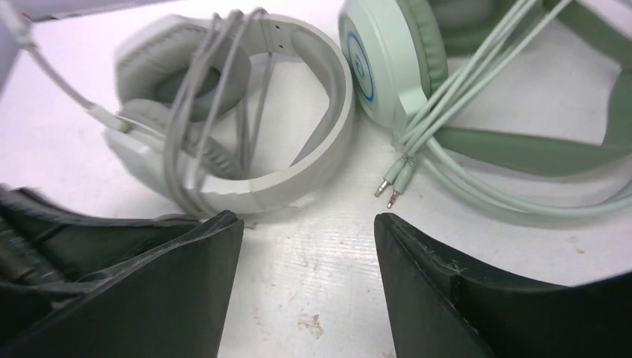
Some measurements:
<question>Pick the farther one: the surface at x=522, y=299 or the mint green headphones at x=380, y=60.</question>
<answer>the mint green headphones at x=380, y=60</answer>
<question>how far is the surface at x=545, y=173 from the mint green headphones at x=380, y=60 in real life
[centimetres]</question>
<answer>12.8cm</answer>
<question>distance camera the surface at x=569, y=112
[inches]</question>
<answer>9.1in</answer>
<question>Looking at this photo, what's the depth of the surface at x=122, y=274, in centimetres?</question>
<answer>7.6cm</answer>
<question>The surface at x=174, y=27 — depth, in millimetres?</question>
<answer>247mm</answer>
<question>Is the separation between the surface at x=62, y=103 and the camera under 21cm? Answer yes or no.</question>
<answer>no</answer>
